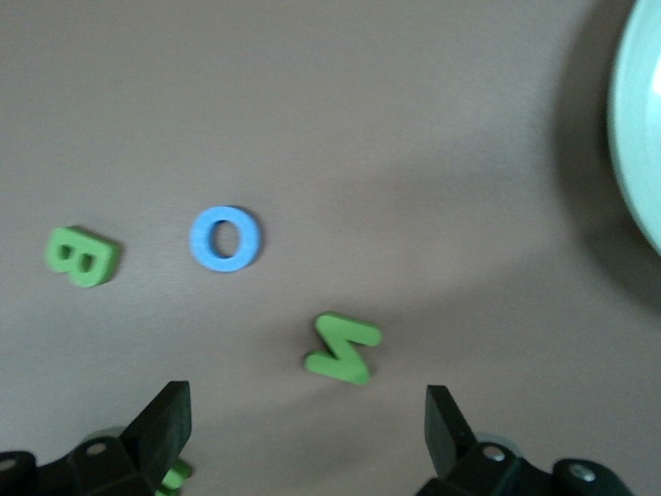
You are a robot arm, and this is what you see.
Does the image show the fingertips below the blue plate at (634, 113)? yes
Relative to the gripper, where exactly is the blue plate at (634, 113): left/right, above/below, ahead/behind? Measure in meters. right: 0.139 m, up: 0.121 m, forward: 0.016 m
